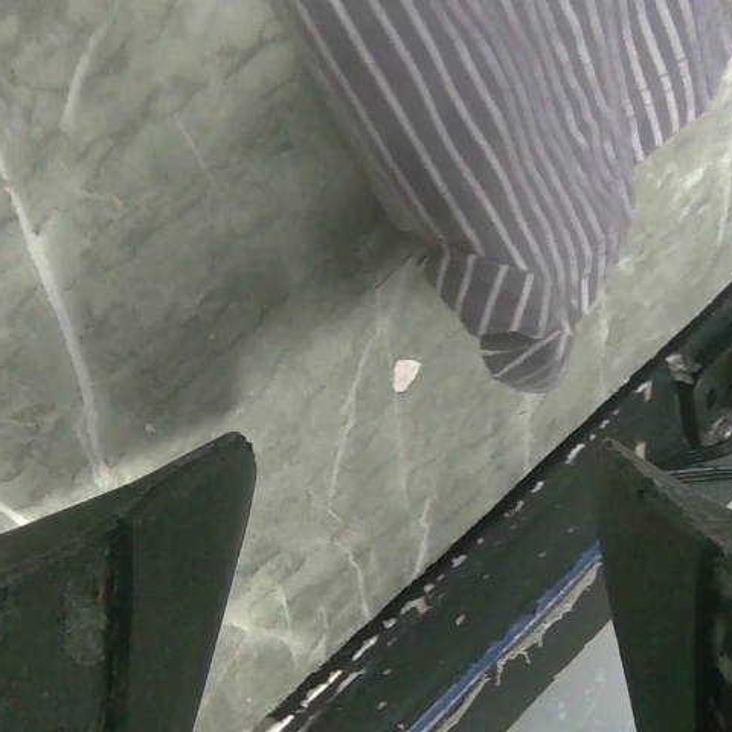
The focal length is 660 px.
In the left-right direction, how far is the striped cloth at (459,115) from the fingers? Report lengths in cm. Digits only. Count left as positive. -0.8
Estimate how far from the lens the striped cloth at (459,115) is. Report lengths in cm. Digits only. 13.7
